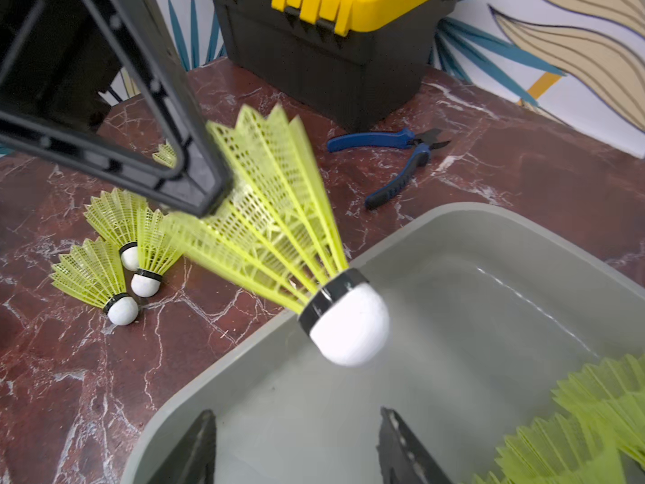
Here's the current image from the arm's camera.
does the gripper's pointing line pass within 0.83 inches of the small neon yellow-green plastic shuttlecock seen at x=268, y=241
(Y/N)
N

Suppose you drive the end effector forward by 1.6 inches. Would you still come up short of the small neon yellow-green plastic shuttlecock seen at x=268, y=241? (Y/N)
N

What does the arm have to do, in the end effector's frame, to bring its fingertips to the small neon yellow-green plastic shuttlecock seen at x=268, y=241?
left 0.4 inches, up 1.9 inches, forward 0.9 inches

